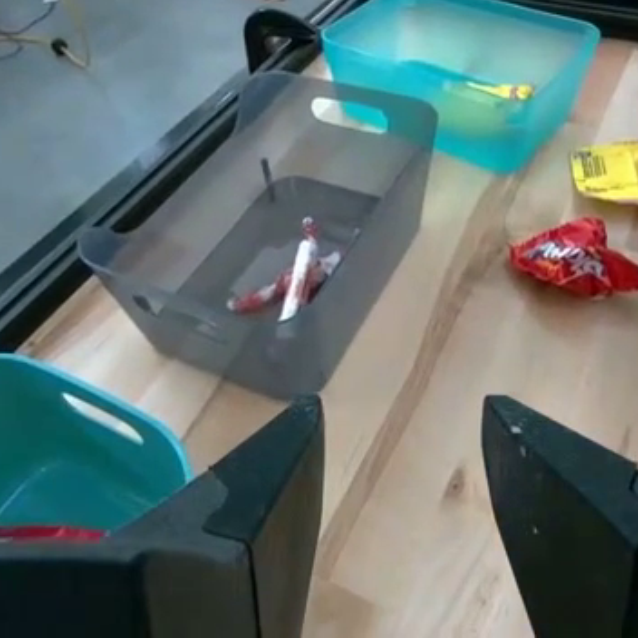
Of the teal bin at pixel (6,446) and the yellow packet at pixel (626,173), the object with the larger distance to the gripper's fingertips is the yellow packet.
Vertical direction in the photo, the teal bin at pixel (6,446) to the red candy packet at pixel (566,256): up.
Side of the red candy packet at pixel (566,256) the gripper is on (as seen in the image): left
